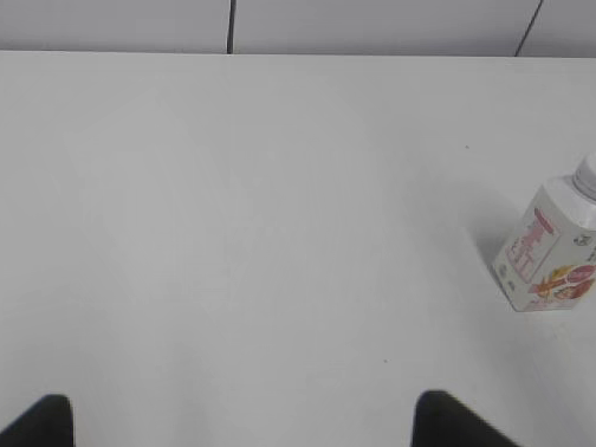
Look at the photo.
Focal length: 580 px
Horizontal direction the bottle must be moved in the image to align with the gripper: left.
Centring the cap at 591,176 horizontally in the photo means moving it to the left.
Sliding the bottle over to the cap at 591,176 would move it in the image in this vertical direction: up.
